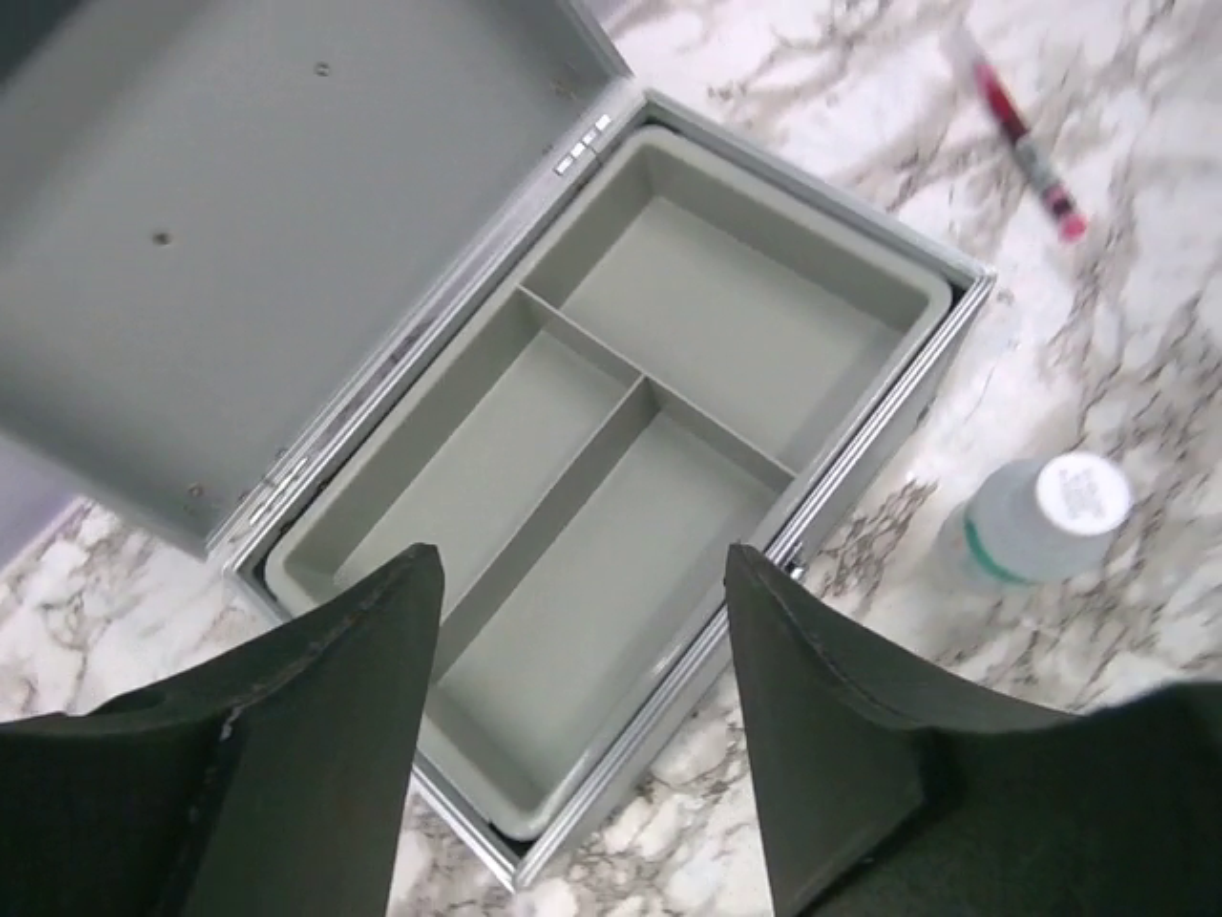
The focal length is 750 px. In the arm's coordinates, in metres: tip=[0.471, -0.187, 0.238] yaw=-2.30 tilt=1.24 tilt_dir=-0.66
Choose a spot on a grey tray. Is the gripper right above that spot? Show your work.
Grey tray: pixel (690, 335)
Going straight down, the gripper lands at: (662, 635)
Error right in the image: about 0.012 m
Error up in the image: about 0.125 m
Image right, in the arm's axes = (cos(yaw), sin(yaw)) = (cos(-2.30), sin(-2.30)) = (-0.666, -0.746)
Image up, in the arm's axes = (-sin(yaw), cos(yaw)) = (0.746, -0.666)
Move = error right * image right + error up * image up = 0.012 * (-0.666, -0.746) + 0.125 * (0.746, -0.666) = (0.085, -0.092) m
Goal = tip + move = (0.471, -0.187) + (0.085, -0.092) = (0.556, -0.279) m
Length of the move = sqrt(0.085^2 + (-0.092)^2) = 0.125 m
Lined up (within 0.02 m)? 0.125 >= 0.02, so no
